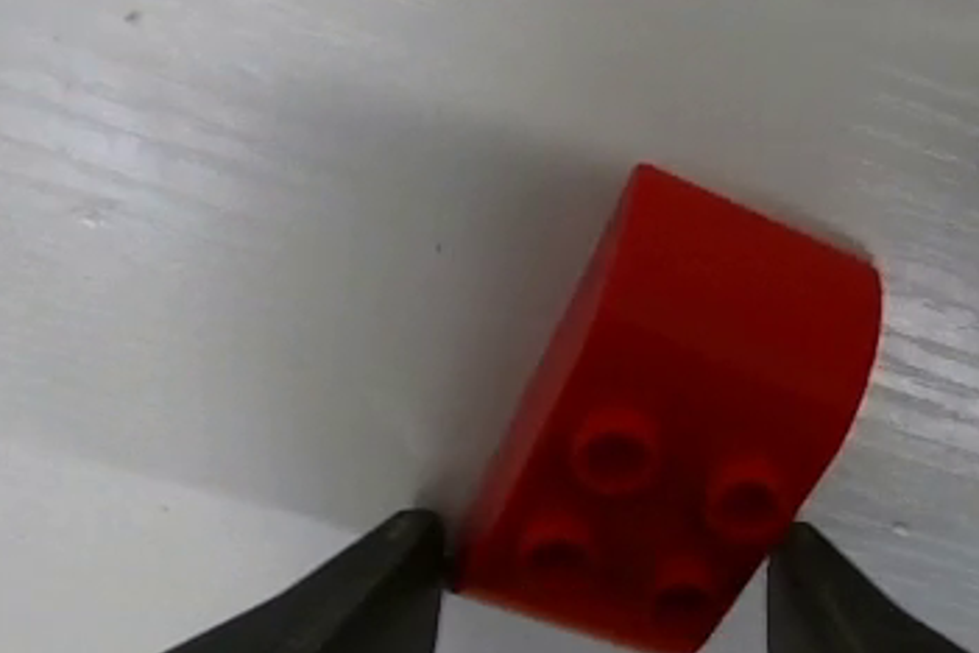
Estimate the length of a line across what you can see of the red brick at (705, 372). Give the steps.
Actual span ~ 5.5 cm
Edges: (579, 633), (779, 221)
Apparent span = sqrt((779 - 579)**2 + (633 - 221)**2) = 458 px
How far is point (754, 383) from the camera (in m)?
0.115
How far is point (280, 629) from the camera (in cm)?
10.1
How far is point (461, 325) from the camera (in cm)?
13.2
